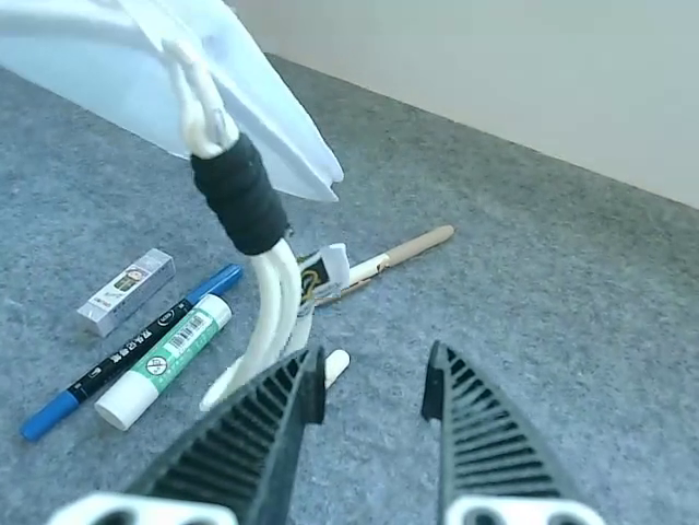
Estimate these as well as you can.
- nearer item, pixel column 345, row 168 vs pixel column 182, row 369: Pixel column 182, row 369.
- depth to pixel column 134, row 187: 375 mm.
- dist pixel column 587, row 25 to pixel column 524, row 170: 122 mm.
- pixel column 250, row 328 depth value: 289 mm.
- farther of pixel column 524, row 170 and pixel column 609, row 359: Pixel column 524, row 170.
- pixel column 587, row 25 distance from lens: 398 mm.
- 3D distance between pixel column 134, row 187 and pixel column 182, row 369: 176 mm.
